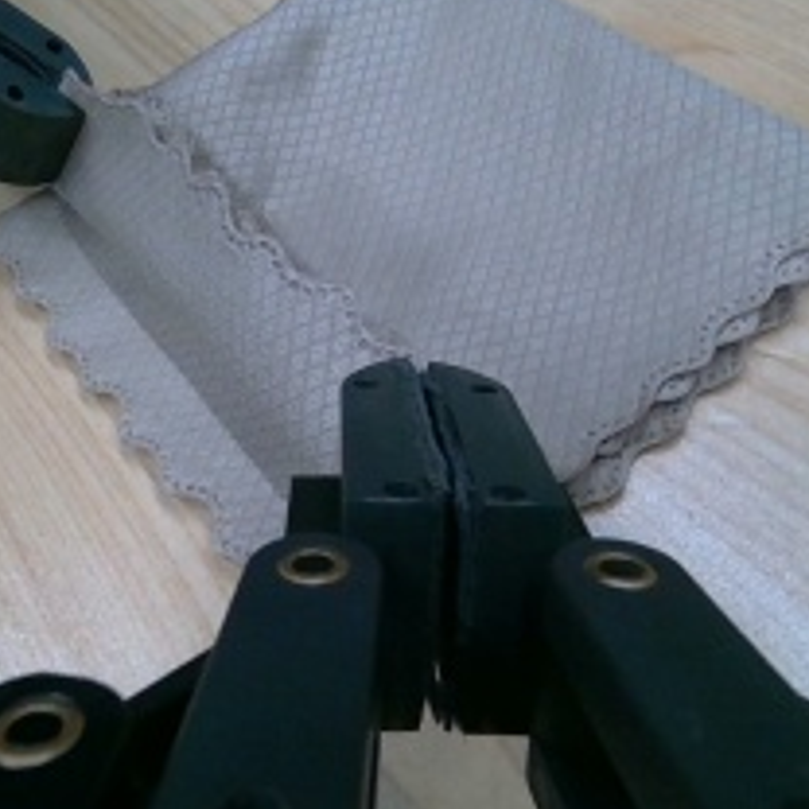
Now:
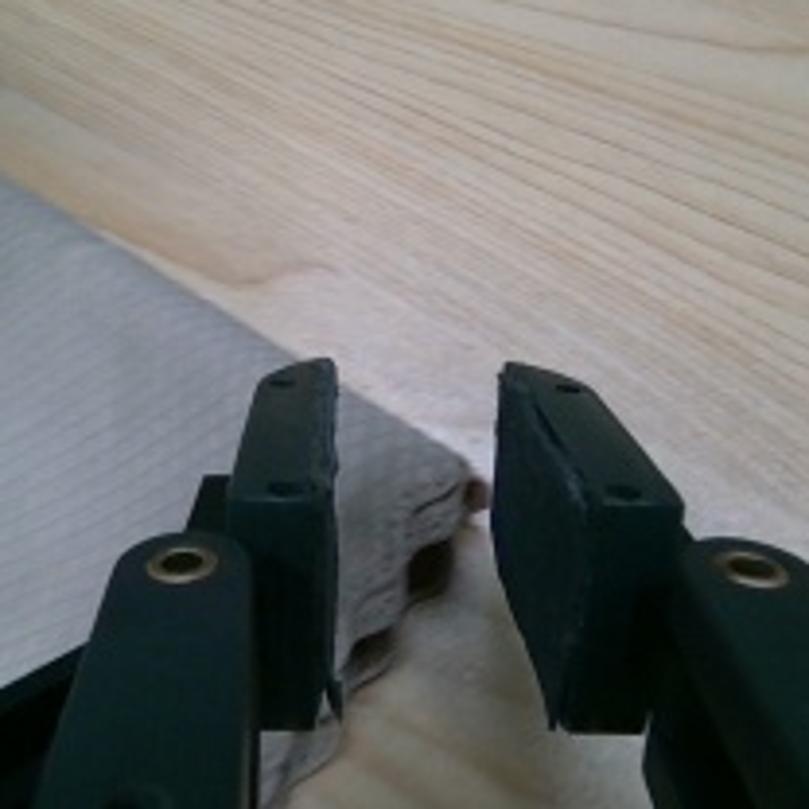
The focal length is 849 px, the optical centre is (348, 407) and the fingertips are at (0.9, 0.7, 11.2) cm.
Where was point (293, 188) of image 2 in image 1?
out of view
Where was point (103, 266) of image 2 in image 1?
[550, 3]
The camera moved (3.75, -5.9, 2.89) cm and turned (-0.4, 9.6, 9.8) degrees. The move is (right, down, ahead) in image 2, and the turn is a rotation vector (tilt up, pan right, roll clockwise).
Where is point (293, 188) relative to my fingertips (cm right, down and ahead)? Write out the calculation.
Same point in image 1: out of view, so can't triangulate
Estimated depth ≈ 16.3 cm
Right of the camera = (x - centre x) * depth / focal length = (293 - 348) * 16.3 / 849 = -1.1 cm
Down from the camera = (y - centre y) * depth / focal length = (188 - 407) * 16.3 / 849 = -4.2 cm
Offset = (right, down, depth) - fingertips = (-1.1, -4.2, 16.3) - (0.9, 0.7, 11.2) = (-2.0, -4.9, 5.1) cm
Between the fingers? no
